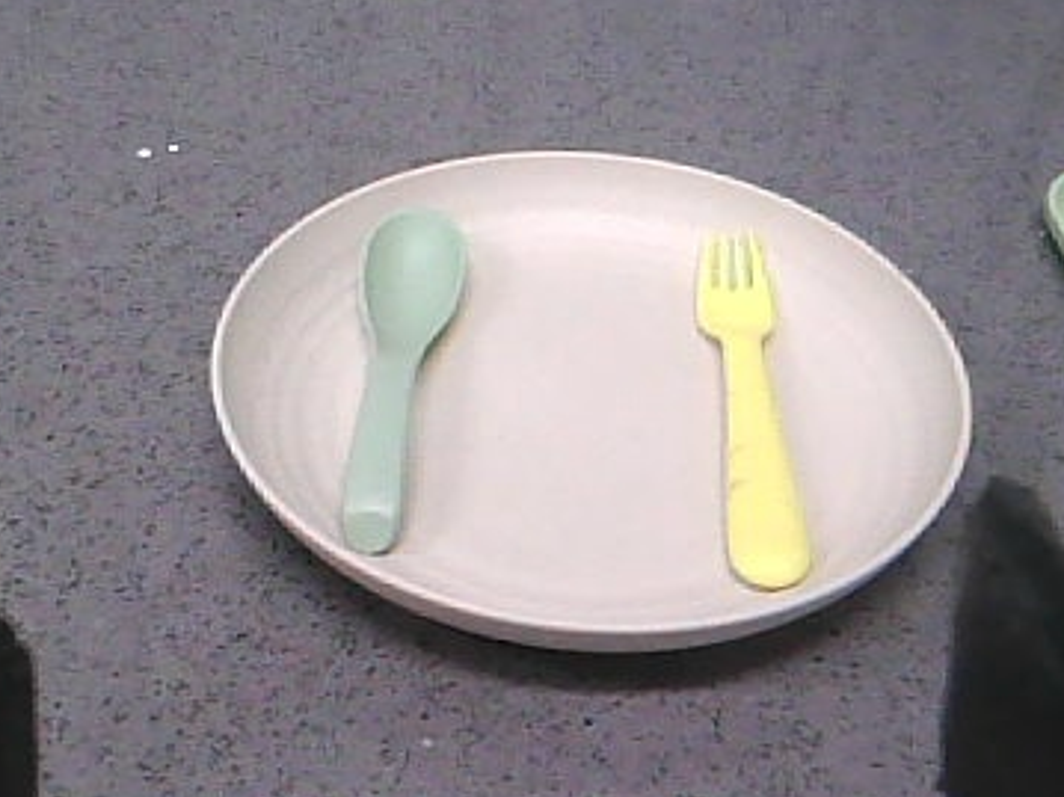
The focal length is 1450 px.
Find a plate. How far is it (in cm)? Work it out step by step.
Position in the image: (564, 454)
Opposite edges: (212, 367), (967, 436)
Size in pixels = √((967 − 212)² + (436 − 367)²) = 758 px
True size ≈ 22.0 cm
Distance = focal length × true size / size in pixels = 1450 × 22.0 / 758 = 42.1 cm
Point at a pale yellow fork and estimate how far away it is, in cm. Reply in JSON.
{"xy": [769, 543], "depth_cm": 40.5}
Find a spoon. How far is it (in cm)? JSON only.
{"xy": [413, 256], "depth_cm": 49.2}
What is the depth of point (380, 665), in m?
0.383
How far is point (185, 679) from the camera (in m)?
0.376
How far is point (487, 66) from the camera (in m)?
0.656
